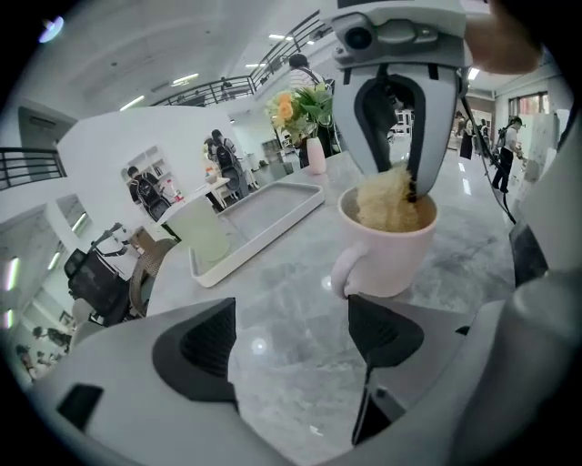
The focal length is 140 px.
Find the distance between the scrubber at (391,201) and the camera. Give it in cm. 6.9
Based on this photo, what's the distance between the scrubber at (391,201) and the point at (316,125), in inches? 16.9
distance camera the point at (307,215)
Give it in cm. 28.8
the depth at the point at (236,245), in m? 0.249
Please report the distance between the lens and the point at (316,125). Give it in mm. 361
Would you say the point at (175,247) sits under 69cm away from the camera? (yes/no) Yes.
